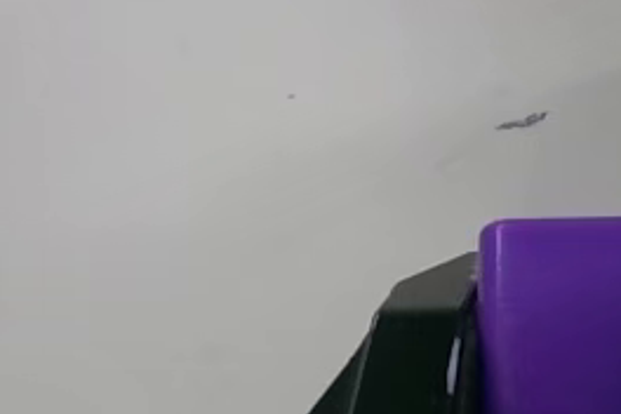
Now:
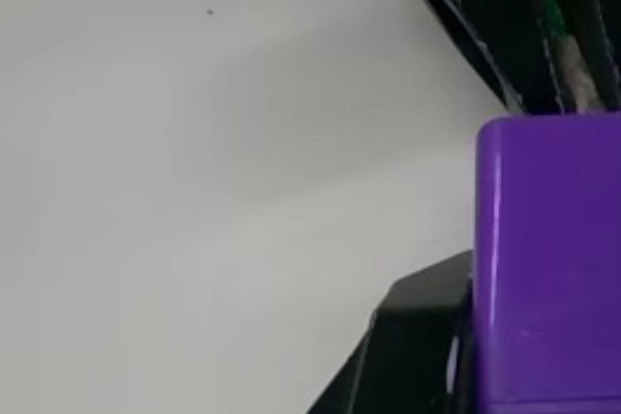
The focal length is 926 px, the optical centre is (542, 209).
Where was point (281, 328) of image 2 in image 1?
[250, 342]
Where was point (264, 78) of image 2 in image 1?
[208, 61]
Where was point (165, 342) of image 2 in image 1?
[131, 358]
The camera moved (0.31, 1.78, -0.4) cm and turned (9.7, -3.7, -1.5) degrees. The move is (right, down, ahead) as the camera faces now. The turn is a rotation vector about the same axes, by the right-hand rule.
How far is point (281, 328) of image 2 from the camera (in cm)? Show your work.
Match in image 1: (250, 342)
Lens distortion: small
With the camera's turn undone = (250, 342) rotated by (-9.7, 3.7, 1.5) degrees = (299, 496)
Shift in y = 496 - 328 = 168 px
Pixels from centre = 496 - 209 = 287 px
Depth = (focal length * move down - pixels from centre * move ahead) / shift = (926 * 1.78 - 287 * (-0.4)) / 168 = (1648.28 - (-114.8)) / 168 = 1763.08 / 168 = 10.5 cm
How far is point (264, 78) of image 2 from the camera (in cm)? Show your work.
Match in image 1: (208, 61)
Lens distortion: small
With the camera's turn undone = (208, 61) rotated by (-9.7, 3.7, 1.5) degrees = (280, 213)
Shift in y = 213 - 78 = 135 px
Pixels from centre = 213 - 209 = 4 px
Depth = (focal length * move down - pixels from centre * move ahead) / shift = (926 * 1.78 - 4 * (-0.4)) / 135 = (1648.28 - (-1.6)) / 135 = 1649.88 / 135 = 12.2 cm
